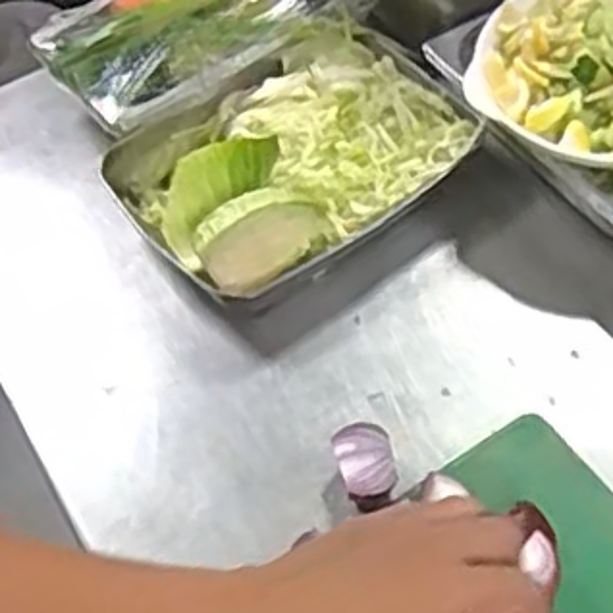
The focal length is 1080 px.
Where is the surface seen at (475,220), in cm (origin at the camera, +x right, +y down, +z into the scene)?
(12.7, -6.5, 80.3)

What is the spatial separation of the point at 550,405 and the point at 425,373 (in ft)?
0.283

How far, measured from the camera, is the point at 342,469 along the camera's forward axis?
2.188ft

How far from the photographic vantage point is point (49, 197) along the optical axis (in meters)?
0.877

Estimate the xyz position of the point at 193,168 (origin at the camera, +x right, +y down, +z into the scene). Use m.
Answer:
(-0.083, -0.102, 0.801)

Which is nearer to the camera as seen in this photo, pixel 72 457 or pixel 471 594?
pixel 471 594

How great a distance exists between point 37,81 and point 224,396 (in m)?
0.391

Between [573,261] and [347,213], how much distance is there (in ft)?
0.557

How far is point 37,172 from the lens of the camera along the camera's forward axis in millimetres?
900

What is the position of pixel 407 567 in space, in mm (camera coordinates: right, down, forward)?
(45, 115, 480)

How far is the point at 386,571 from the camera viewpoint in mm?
478

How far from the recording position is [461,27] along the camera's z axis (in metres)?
0.858

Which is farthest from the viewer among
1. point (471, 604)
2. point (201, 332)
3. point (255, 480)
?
point (201, 332)

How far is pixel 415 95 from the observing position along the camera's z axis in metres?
0.846

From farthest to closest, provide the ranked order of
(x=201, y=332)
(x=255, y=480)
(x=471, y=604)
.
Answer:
(x=201, y=332)
(x=255, y=480)
(x=471, y=604)

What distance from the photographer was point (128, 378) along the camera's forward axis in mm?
759

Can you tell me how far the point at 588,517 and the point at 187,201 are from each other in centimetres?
37.1

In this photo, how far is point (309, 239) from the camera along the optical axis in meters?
0.765

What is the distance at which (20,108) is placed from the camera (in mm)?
943

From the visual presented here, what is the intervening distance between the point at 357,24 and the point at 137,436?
0.380 meters

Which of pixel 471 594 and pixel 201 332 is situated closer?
pixel 471 594

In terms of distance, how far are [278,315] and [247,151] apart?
12.7 cm

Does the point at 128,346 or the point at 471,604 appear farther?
the point at 128,346
